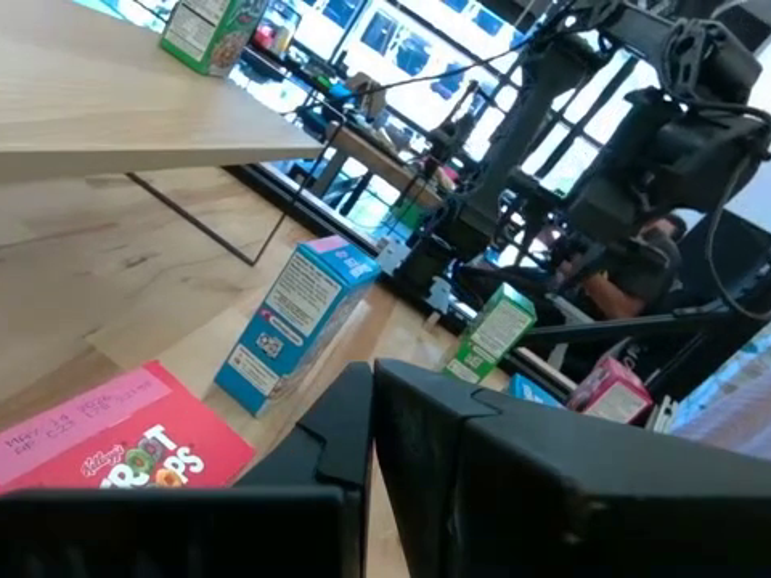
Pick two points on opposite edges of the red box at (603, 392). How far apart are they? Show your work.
True span: about 6.6 cm
Endpoints: (586, 377), (633, 418)
Apparent span = sqrt((633 - 586)^2 + (418 - 377)^2) = 62 px
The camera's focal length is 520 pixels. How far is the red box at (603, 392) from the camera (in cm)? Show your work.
Depth = focal length * true span / apparent span = 520 * 6.6 / 62 = 55.4 cm
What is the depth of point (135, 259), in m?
0.445
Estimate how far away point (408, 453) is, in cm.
7.3
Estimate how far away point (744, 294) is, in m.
0.641
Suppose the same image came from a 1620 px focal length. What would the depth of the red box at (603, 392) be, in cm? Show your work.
Depth = focal length * true span / apparent span = 1620 * 6.6 / 62 = 172.5 cm
